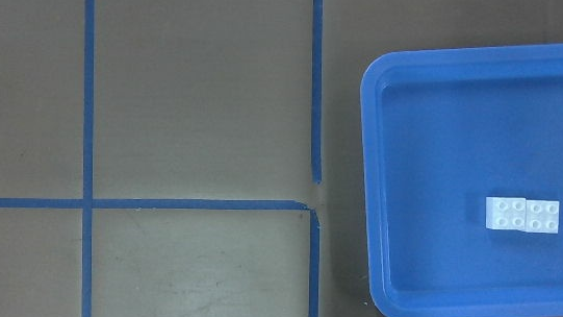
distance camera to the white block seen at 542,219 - 0.48 meters
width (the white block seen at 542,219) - 0.03 meters
